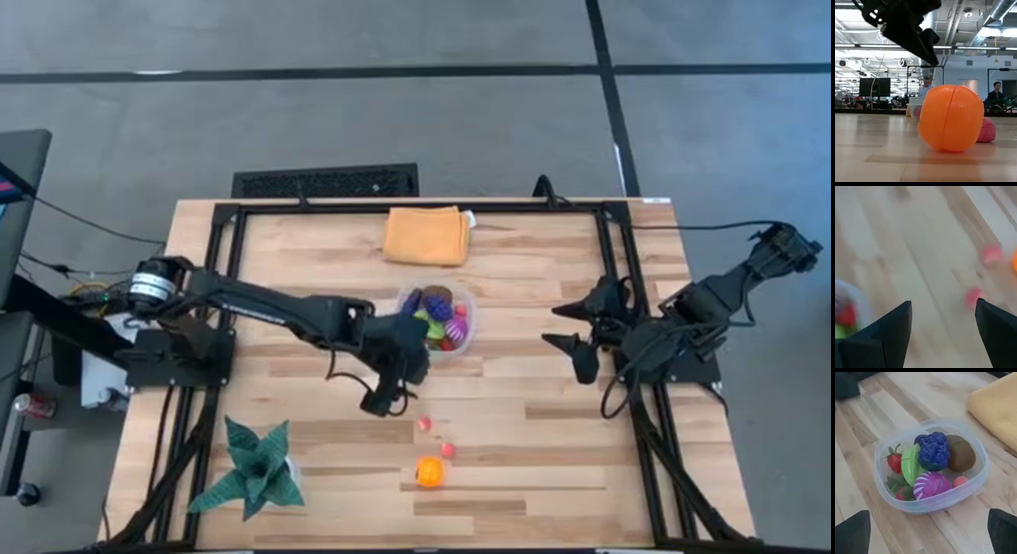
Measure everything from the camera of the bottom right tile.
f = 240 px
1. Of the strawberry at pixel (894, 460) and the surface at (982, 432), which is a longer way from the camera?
the surface at (982, 432)
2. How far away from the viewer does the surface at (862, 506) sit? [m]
0.388 m
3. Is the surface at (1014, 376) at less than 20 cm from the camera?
no
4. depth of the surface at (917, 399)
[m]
0.585 m
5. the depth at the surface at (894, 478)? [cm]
37.5 cm
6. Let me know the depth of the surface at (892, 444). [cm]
48.0 cm
